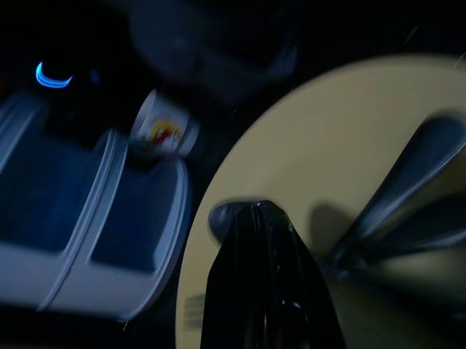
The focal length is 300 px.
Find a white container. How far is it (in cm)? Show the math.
Location: (164, 130)
Edges: (137, 117), (191, 149)
Apparent size = sqrt((191 - 137)**2 + (149 - 117)**2) = 63 px
Actual size ~ 9.2 cm
Distance = focal length * actual size / apparent size = 300 * 9.2 / 63 = 43.8 cm
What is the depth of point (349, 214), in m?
0.13
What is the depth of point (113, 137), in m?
0.35
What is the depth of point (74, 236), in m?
0.30
